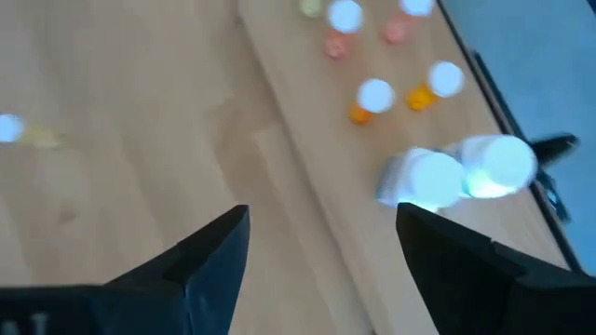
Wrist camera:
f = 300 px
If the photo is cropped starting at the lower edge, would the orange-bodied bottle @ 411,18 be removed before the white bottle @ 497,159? No.
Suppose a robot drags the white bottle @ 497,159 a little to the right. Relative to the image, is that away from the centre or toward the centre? Away from the centre.
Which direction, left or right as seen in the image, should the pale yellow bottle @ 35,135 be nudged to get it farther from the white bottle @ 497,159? Left.
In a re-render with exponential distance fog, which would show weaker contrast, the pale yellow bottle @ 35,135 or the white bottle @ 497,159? The pale yellow bottle.
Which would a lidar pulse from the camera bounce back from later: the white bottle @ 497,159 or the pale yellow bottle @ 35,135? The pale yellow bottle.
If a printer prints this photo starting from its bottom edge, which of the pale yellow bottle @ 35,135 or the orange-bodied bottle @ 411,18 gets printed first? The pale yellow bottle.
